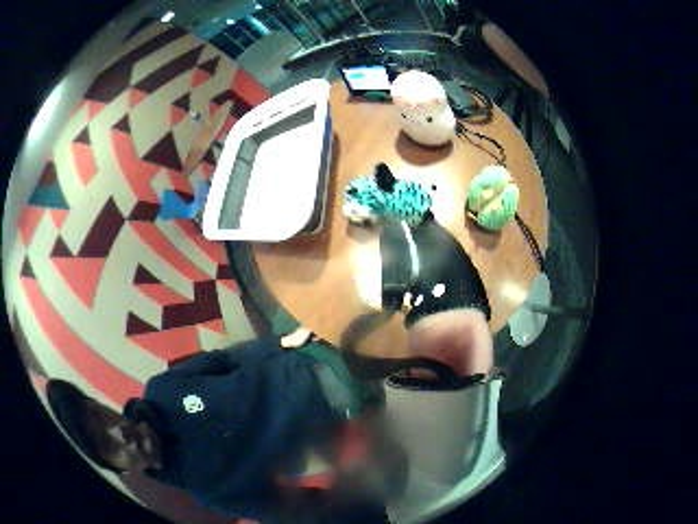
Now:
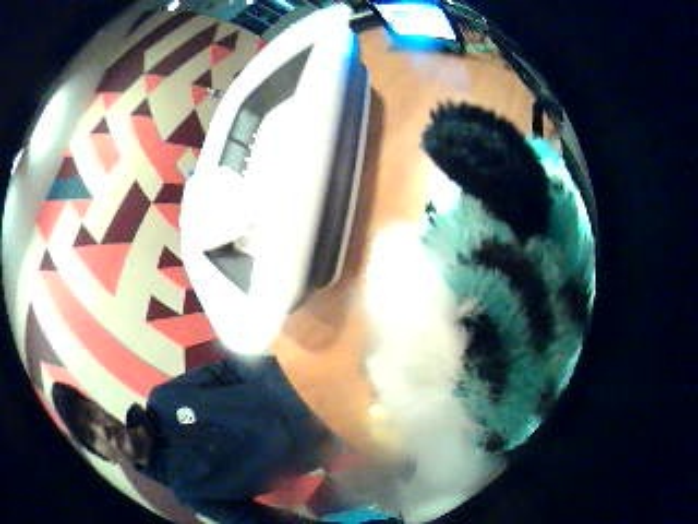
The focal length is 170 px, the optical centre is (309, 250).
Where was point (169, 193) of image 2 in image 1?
[142, 211]
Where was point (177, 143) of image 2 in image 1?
[152, 161]
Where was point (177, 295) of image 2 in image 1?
[155, 311]
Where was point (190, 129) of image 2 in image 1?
[166, 150]
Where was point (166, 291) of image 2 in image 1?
[144, 307]
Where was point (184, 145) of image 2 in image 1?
[158, 164]
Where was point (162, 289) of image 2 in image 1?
[139, 305]
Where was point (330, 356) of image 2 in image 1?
[322, 281]
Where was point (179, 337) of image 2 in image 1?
[161, 352]
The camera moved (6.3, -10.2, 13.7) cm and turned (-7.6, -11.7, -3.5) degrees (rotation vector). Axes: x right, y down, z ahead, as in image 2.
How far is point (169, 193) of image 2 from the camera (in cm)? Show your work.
Match in image 1: (142, 211)
Lens distortion: too large to triangulate
Depth ≈ 161.2 cm
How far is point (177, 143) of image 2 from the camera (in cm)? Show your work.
Match in image 1: (152, 161)
Lens distortion: too large to triangulate
Depth ≈ 156.8 cm
